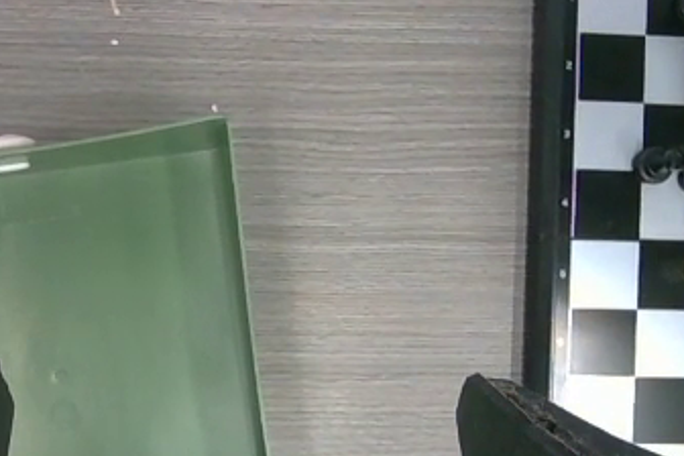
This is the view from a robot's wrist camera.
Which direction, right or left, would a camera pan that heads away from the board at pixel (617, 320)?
left
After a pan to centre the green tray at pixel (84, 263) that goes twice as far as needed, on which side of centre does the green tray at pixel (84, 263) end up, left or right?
right
